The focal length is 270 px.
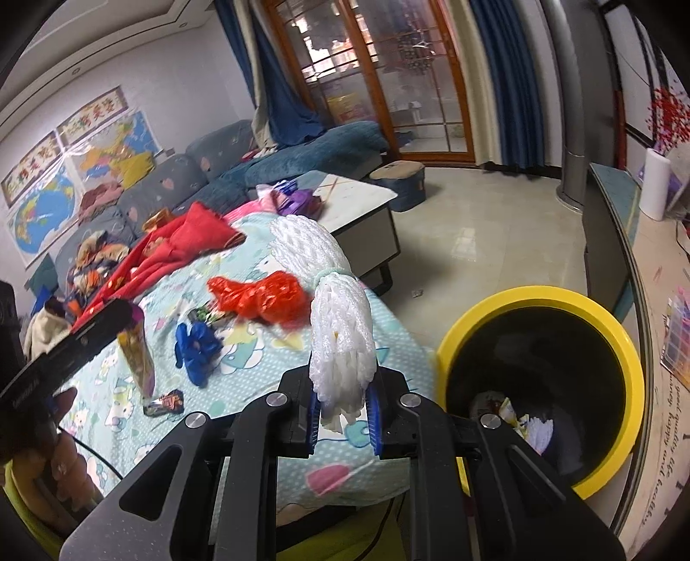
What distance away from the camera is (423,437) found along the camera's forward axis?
0.061m

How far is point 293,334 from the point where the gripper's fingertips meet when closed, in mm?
164

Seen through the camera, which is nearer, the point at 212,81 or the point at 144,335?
the point at 144,335

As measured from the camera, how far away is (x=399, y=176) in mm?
1391

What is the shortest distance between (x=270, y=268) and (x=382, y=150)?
2.107 meters

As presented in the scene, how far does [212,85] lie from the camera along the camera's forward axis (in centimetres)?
230.2

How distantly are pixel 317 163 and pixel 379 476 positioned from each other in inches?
65.70

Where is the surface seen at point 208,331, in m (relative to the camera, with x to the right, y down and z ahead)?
(-0.171, 0.061, 0.302)

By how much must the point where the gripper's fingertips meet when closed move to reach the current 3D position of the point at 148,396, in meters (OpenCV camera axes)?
(-0.137, 0.042, 0.006)

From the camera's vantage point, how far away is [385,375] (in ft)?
0.313

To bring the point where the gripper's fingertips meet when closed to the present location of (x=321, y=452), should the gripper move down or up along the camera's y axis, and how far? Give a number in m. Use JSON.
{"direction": "down", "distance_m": 0.092}

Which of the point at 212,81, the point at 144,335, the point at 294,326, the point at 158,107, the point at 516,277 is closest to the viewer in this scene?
the point at 144,335

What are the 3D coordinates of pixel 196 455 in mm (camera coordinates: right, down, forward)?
(-38, 45, 50)

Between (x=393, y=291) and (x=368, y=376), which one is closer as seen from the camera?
(x=368, y=376)

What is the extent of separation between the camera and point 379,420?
0.239 ft

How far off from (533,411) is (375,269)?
0.732 meters

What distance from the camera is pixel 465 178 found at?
1.656 m

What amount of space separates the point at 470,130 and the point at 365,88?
1014 mm

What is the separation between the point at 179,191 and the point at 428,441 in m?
2.832

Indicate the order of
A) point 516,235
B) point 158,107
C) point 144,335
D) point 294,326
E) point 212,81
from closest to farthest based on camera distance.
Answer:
point 144,335 → point 294,326 → point 516,235 → point 158,107 → point 212,81

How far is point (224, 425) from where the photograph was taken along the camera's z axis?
0.229 feet

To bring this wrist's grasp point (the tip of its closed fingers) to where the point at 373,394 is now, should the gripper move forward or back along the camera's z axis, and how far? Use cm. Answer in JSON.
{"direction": "back", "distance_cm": 4.4}

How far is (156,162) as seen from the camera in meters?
2.129

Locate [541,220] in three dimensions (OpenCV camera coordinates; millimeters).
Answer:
(1064, -339, 1091)

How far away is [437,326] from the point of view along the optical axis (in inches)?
34.76

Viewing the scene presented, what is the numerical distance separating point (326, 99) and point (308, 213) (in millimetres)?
2167

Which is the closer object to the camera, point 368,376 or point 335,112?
point 368,376
